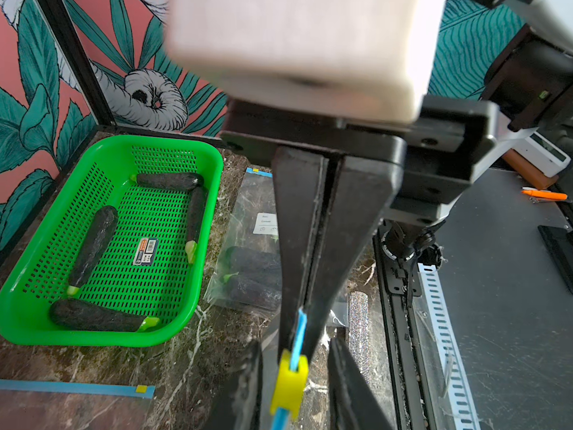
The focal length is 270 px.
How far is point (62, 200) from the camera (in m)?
0.476
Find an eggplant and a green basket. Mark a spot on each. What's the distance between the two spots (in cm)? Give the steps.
Eggplant: pixel (101, 232), depth ≈ 51.4 cm
Green basket: pixel (157, 289), depth ≈ 49.4 cm
Gap in the image plane ≈ 15.1 cm
Depth gap = 51.4 - 49.4 = 2.0 cm
Distance = √(gap in the image plane² + depth gap²) = √(15.1² + 2.0²) = 15.2 cm
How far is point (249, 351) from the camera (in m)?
0.087
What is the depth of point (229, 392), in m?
0.070
